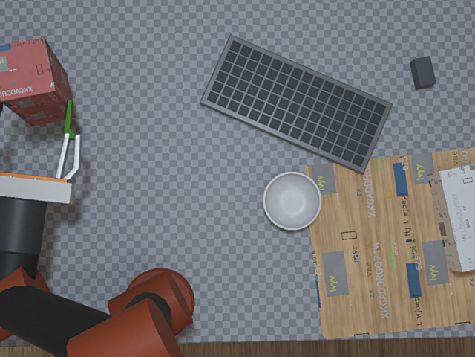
Estimate the distance that separates the block seen at (422, 72) and pixel (76, 152). Answer in a sentence.
From the block seen at (422, 72) to pixel (76, 152) it is 58.0 cm.

Along the viewing direction, how far away is the bowl seen at (292, 201)? Answer in a sentence.
Looking through the camera, the bowl seen at (292, 201) is about 107.1 cm away.

Depth reading at the block seen at (422, 72)? Answer in a sentence.
From the lens, the block seen at (422, 72) is about 106.8 cm away.

Find which of the keyboard seen at (296, 104) and the box seen at (33, 82) lies farther from the camera. Answer in a sentence.
Seen from the camera, of the keyboard seen at (296, 104) and the box seen at (33, 82) the further one is the keyboard.

The box seen at (33, 82) to the keyboard seen at (296, 104), how far? Answer in a sentence.
Taking depth into account, the box seen at (33, 82) and the keyboard seen at (296, 104) are 43.7 cm apart.

How far into the scene is pixel (162, 299), counting from the camera? Answer in a sentence.
Pixel (162, 299) appears at a camera distance of 89.1 cm.

What is the direct line distance between the bowl seen at (292, 201) and pixel (2, 58)? Answer in a sentence.
The 3D distance between the bowl seen at (292, 201) and pixel (2, 58) comes to 50.4 cm.

What's the camera depth reading for pixel (2, 58)? Answer in a sentence.
The distance from the camera to pixel (2, 58) is 83.2 cm.

